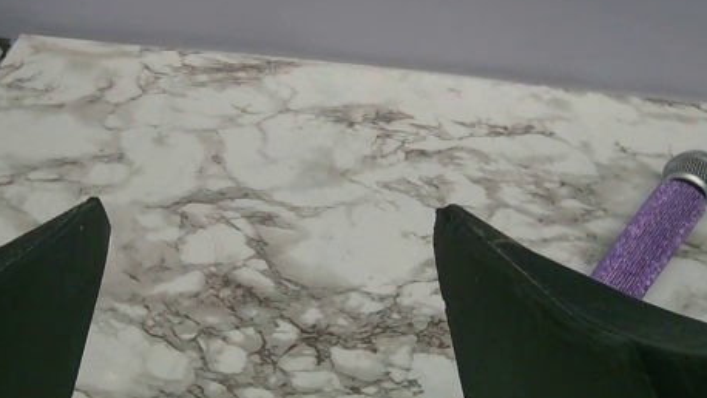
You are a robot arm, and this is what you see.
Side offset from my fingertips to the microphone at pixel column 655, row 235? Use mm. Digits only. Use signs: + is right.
296
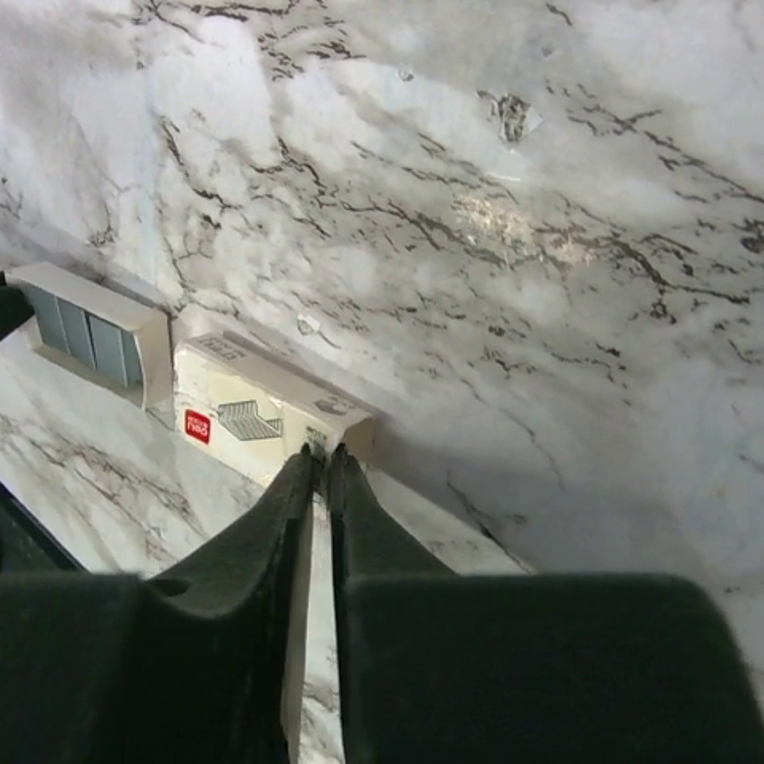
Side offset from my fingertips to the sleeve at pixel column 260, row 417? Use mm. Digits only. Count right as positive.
-16
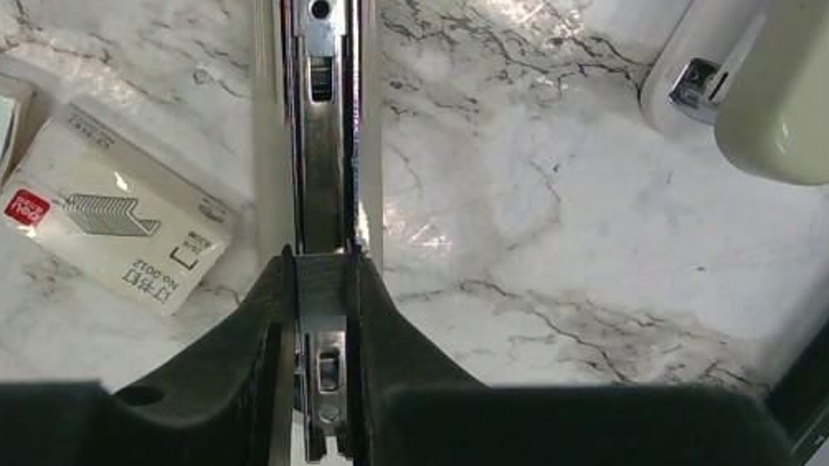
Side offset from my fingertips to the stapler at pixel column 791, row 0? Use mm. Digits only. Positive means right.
102
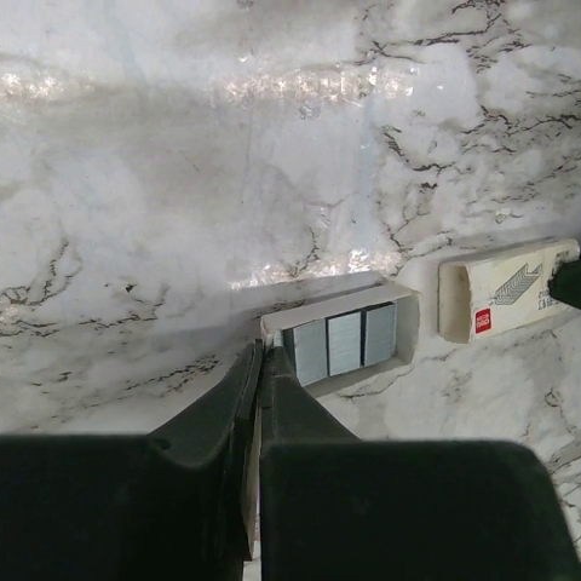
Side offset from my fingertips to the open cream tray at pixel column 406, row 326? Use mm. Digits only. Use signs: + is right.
50
